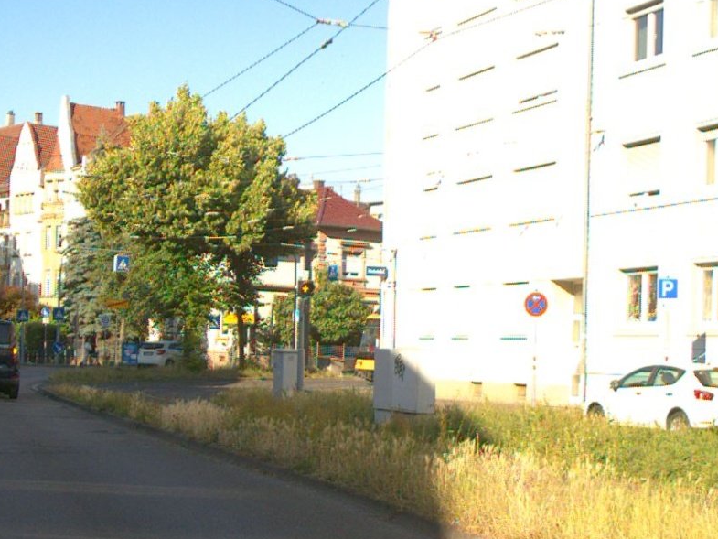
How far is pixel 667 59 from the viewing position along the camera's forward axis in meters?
35.3

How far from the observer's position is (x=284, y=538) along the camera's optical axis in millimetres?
11392

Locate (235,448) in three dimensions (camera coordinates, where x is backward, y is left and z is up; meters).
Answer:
(-19.81, 1.67, -2.30)

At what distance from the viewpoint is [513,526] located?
10601 mm

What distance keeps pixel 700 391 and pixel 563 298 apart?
43.6 feet

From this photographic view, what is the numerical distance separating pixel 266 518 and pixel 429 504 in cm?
150

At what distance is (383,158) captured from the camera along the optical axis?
162 ft

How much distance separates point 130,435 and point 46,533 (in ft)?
44.4

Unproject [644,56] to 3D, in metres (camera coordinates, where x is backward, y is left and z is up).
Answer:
(-36.89, -6.96, 4.95)

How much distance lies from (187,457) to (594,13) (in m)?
21.9

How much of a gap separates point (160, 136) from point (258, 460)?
46145mm

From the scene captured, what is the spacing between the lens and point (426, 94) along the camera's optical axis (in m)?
47.3

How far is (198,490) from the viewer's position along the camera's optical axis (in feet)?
49.8

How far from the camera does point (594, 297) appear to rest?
3766cm

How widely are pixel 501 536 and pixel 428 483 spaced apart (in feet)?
7.68

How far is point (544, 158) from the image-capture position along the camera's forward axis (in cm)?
4030

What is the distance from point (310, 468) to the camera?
16248 mm

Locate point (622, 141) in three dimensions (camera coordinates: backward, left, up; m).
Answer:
(-36.77, -6.43, 2.96)
